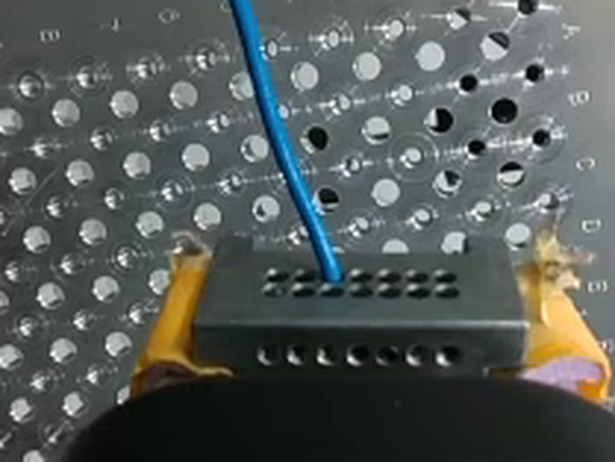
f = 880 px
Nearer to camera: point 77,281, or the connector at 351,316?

The nearer one is the connector at 351,316.

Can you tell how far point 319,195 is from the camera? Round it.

Estimated at 0.29 metres.

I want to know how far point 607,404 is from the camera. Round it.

I'd say 0.29 metres.

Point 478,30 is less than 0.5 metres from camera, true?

Yep.

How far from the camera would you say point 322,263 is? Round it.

Maybe 0.12 metres.

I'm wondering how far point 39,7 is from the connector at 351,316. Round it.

I'd say 0.22 metres.

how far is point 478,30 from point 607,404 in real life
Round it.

The distance is about 0.13 metres.

